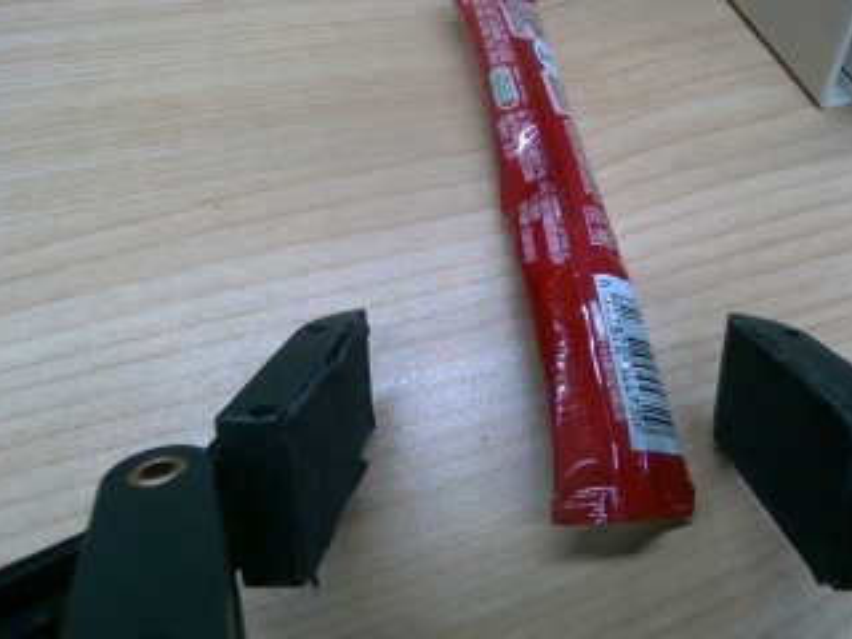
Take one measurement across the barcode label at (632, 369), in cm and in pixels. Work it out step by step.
True size ≈ 3.4 cm
Edge pixels: (605, 275), (657, 452)
Apparent size = sqrt((657 - 605)^2 + (452 - 275)^2) = 184 px
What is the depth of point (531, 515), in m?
0.101
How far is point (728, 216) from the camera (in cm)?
13.6
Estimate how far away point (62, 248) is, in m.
0.125
